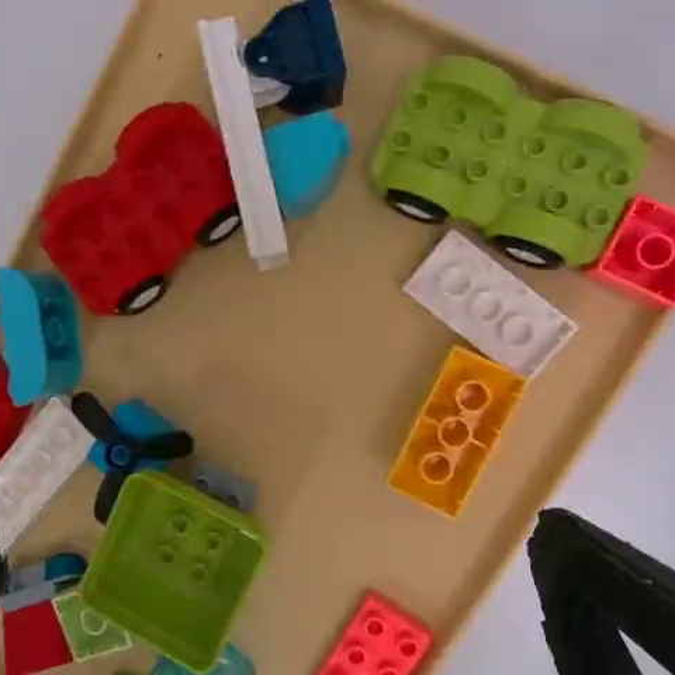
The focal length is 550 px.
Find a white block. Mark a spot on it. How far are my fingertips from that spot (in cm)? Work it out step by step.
Where the fingertips would meet: at (268, 542), depth ≈ 9.5 cm
White block: at (229, 80), depth ≈ 21.7 cm
Forward = object depth - fingertip depth = 21.7 - 9.5 = 12.2 cm
Right of the fingertips ≈ -1.5 cm
Down from the fingertips ≈ -13.9 cm
Total distance = √(forward² + right² + down²) = √(12.2² + (-1.5)² + (-13.9)²) = 18.6 cm
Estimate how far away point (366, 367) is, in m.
0.249
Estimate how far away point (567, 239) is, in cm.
20.5
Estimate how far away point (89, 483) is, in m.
0.277
